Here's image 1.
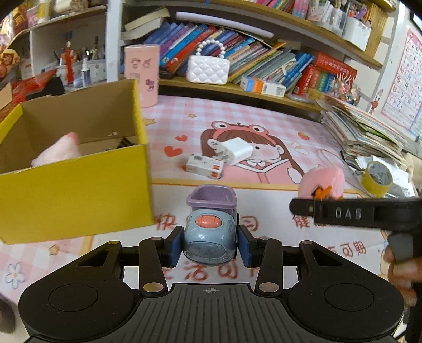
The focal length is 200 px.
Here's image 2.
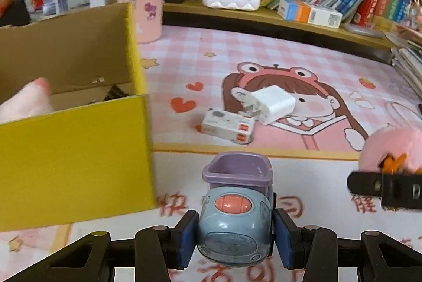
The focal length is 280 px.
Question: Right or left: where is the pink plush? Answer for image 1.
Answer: Left

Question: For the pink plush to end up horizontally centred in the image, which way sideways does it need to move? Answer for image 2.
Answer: Right

